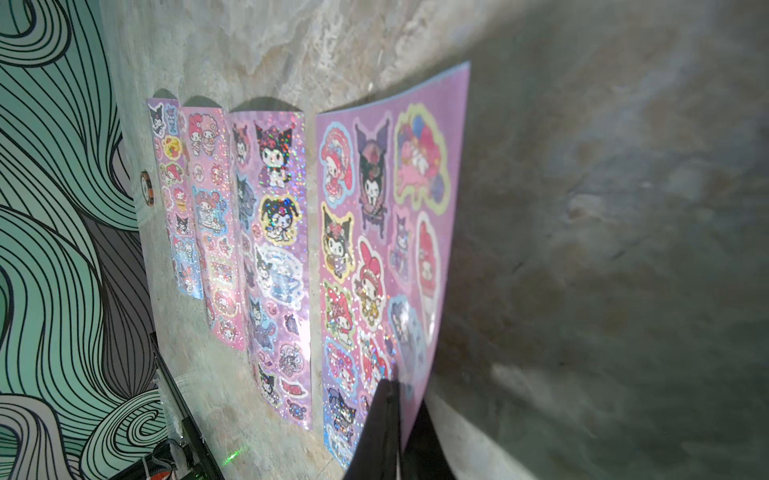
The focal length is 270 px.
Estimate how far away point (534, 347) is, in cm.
7.1
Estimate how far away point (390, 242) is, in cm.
8.3
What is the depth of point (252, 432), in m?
0.235
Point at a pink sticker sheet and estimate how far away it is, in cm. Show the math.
Location: (166, 119)
Opposite edges: (163, 99), (191, 295)
Size in the image = √((191 − 163)² + (295 − 99)²) = 198 px
Actual size ≈ 17.3 cm
Depth = focal length × actual size / size in the image = 270 × 17.3 / 198 = 23.6 cm
